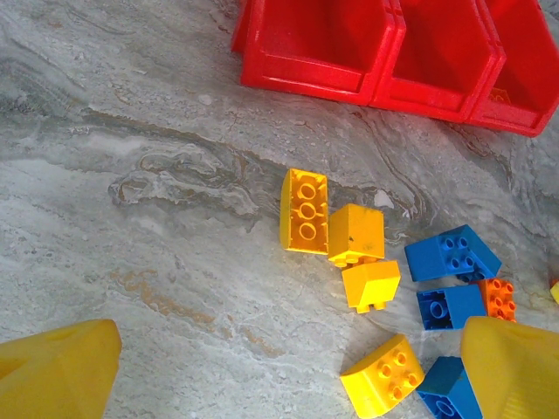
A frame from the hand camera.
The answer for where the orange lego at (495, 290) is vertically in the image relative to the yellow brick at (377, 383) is up.
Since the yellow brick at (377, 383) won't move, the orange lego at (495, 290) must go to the left in the image to meet it.
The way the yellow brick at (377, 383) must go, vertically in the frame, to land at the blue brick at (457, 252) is up.
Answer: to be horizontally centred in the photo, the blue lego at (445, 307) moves left.
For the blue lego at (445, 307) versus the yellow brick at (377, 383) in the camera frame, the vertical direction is up.
